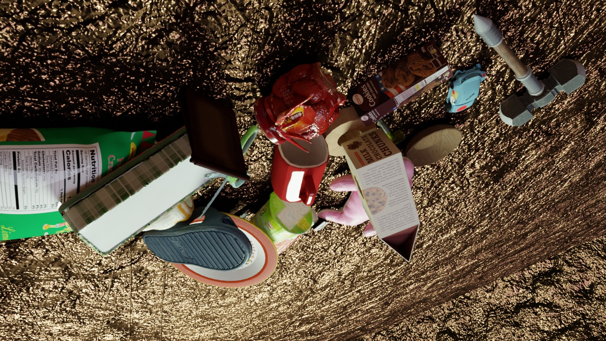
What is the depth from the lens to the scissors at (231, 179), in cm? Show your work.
Edge pixels: (252, 126), (203, 216)
Physical size parallel to the image plane ≈ 15.7 cm
Apparent size = √((252 - 203)² + (216 - 126)²) = 102 px
Focal length ≈ 430 px
Distance from the camera = focal length × physical size / apparent size = 430 × 15.7 / 102 = 66.2 cm
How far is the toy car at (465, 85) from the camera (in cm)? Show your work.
Edge pixels: (476, 64), (456, 112)
Physical size parallel to the image plane ≈ 8.8 cm
Apparent size = √((476 - 456)² + (112 - 64)²) = 52 px
Distance from the camera = focal length × physical size / apparent size = 430 × 8.8 / 52 = 72.8 cm
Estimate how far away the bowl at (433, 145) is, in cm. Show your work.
Edge pixels: (409, 159), (456, 128)
Physical size parallel to the image plane ≈ 10.8 cm
Apparent size = √((456 - 409)² + (159 - 128)²) = 56 px
Distance from the camera = focal length × physical size / apparent size = 430 × 10.8 / 56 = 82.9 cm
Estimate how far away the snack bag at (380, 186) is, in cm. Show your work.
Edge pixels: (362, 133), (409, 261)
Physical size parallel to the image plane ≈ 22.5 cm
Apparent size = √((409 - 362)² + (261 - 133)²) = 136 px
Distance from the camera = focal length × physical size / apparent size = 430 × 22.5 / 136 = 71.1 cm
